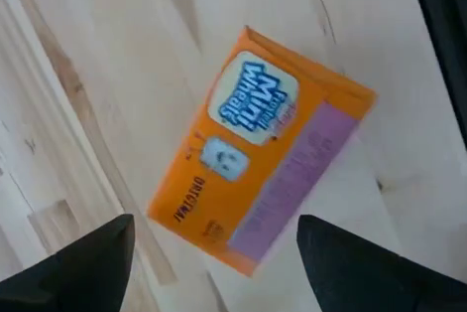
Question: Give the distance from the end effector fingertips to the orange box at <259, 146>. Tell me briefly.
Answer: From the fingertips, the distance to the orange box at <259, 146> comes to 31 millimetres.

